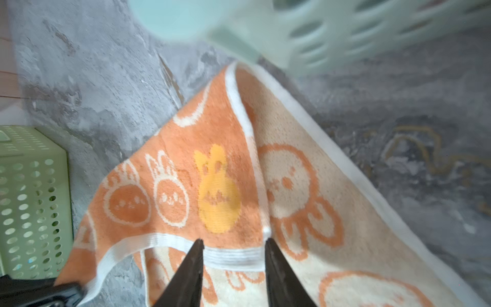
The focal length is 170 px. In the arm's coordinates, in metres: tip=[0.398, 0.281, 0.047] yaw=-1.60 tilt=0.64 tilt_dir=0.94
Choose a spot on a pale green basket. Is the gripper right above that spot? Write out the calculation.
Pale green basket: pixel (36, 233)
Spot straight below the gripper: (248, 230)
Gap right in the image ≈ -0.353 m
Gap up in the image ≈ -0.095 m
Image right, in the arm's axes = (cos(yaw), sin(yaw)) = (cos(-1.60), sin(-1.60)) = (-0.029, -1.000)
Image up, in the arm's axes = (-sin(yaw), cos(yaw)) = (1.000, -0.029)
Move = gap right · image right + gap up · image up = -0.353 · (-0.029, -1.000) + (-0.095) · (1.000, -0.029) = (-0.085, 0.356) m
New position = tip + move = (0.398, 0.281) + (-0.085, 0.356) = (0.313, 0.637) m
Length of the move = √((-0.085)² + 0.356²) = 0.366 m
Lined up (within 0.02 m)? 0.366 ≥ 0.02, so no
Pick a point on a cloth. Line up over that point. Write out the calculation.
Cloth: pixel (241, 171)
Spot straight below the gripper: (248, 230)
Gap right in the image ≈ -0.005 m
Gap up in the image ≈ 0.036 m
Image right, in the arm's axes = (cos(yaw), sin(yaw)) = (cos(-1.60), sin(-1.60)) = (-0.029, -1.000)
Image up, in the arm's axes = (-sin(yaw), cos(yaw)) = (1.000, -0.029)
Move = gap right · image right + gap up · image up = -0.005 · (-0.029, -1.000) + 0.036 · (1.000, -0.029) = (0.036, 0.004) m
New position = tip + move = (0.398, 0.281) + (0.036, 0.004) = (0.434, 0.285) m
Length of the move = √(0.036² + 0.004²) = 0.036 m
Lined up before the move (within 0.02 m)? 0.036 ≥ 0.02, so no
